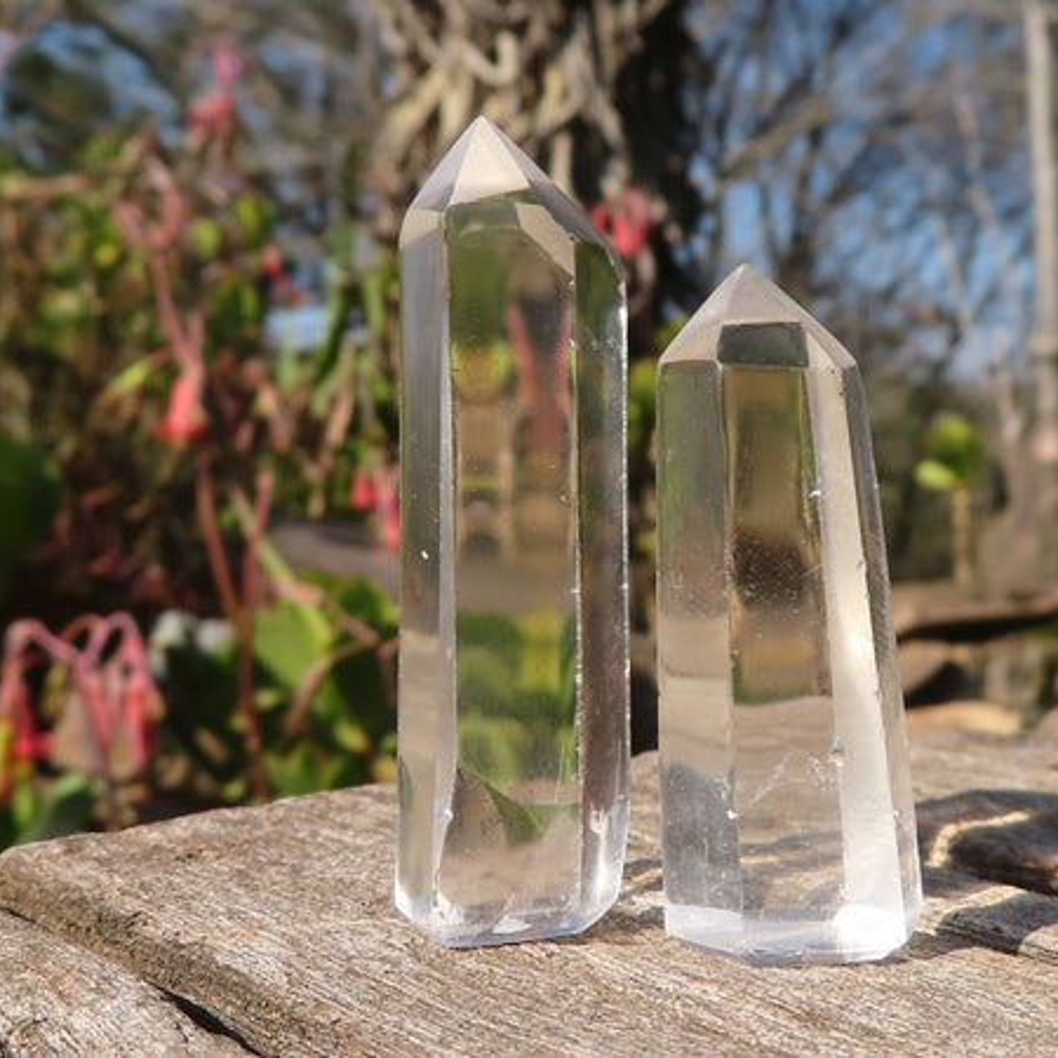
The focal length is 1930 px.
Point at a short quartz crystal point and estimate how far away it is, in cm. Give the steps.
Location: (509, 558)
Opposite edges: (494, 128), (516, 939)
Size in pixels = √((516 − 494)² + (939 − 128)²) = 811 px
Real size ≈ 7.4 cm
Depth = focal length × real size ÷ size in pixels = 1930 × 7.4 ÷ 811 = 17.6 cm
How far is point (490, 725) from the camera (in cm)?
17.6
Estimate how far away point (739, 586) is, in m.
0.173
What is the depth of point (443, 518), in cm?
17.6
